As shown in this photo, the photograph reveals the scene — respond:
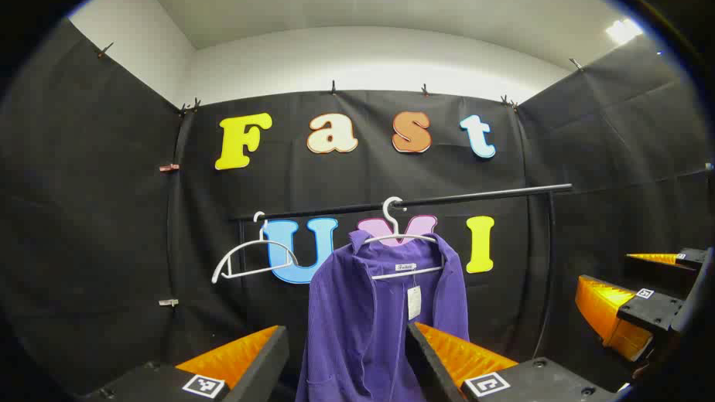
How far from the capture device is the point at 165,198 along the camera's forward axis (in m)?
0.945

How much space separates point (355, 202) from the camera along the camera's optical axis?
3.549ft

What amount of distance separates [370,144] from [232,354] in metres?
1.119

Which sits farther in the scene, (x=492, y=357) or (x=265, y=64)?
(x=265, y=64)

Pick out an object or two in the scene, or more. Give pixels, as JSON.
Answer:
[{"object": "hanging purple shirt", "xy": [377, 331]}]

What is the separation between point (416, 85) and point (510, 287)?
1.353 m

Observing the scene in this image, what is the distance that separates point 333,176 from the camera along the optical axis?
3.594 feet

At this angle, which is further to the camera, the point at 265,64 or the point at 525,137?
the point at 265,64

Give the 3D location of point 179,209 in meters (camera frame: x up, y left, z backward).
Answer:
(-0.040, 0.869, -0.982)

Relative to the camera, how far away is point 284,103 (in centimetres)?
115.2

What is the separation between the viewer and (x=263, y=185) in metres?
1.058

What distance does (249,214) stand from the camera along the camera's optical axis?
3.379 ft

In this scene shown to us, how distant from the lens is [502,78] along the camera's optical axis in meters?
1.585

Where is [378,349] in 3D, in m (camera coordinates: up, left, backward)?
(-0.413, -0.056, -0.507)

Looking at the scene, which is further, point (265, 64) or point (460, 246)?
point (265, 64)

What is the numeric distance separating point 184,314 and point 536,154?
2.037 meters

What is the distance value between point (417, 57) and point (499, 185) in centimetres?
128.0

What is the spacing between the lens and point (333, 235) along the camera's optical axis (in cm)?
103.7
